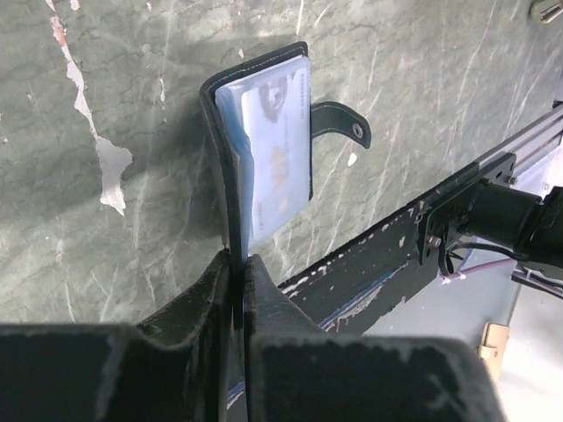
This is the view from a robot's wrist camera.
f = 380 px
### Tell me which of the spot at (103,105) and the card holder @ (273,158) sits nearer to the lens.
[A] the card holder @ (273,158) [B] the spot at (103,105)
B

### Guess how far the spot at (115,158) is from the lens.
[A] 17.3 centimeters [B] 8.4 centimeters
A

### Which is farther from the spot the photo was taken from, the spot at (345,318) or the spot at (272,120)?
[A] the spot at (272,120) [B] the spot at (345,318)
B

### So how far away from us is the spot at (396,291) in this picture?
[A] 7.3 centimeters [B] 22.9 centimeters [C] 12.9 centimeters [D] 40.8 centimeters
D

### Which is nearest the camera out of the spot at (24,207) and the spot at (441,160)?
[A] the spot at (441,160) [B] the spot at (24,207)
B

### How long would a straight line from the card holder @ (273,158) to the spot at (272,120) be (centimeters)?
2.0 centimeters

